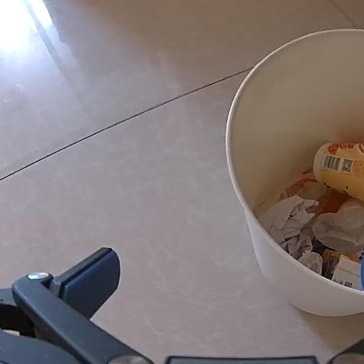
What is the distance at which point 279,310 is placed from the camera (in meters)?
0.457

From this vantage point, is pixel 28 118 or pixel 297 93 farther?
pixel 28 118

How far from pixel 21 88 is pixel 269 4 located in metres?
0.545

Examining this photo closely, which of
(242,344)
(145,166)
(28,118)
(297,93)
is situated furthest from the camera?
(28,118)

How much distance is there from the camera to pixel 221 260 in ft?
1.649

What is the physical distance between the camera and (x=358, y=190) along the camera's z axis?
14.80 inches

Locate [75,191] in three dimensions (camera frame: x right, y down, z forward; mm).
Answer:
(-172, 17, 598)

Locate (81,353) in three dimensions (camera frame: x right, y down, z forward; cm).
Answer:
(-2.1, 3.4, 6.9)

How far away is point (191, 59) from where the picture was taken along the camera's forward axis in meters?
0.675

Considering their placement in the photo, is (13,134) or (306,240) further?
(13,134)

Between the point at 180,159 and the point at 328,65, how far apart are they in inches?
11.80

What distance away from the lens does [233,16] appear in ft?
2.331

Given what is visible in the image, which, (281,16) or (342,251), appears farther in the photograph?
(281,16)

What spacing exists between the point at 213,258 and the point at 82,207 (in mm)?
222

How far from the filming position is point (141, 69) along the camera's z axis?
68.7 centimetres

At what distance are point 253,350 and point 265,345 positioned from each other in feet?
0.053

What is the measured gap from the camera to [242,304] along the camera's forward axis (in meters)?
0.470

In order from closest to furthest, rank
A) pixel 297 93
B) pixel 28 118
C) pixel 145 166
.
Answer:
pixel 297 93 < pixel 145 166 < pixel 28 118

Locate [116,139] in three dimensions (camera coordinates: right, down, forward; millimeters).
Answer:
(-110, -70, 627)

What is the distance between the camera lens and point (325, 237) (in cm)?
37.3

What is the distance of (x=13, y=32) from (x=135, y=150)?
527 mm

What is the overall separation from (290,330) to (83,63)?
0.610 meters

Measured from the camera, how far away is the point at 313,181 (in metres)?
0.449
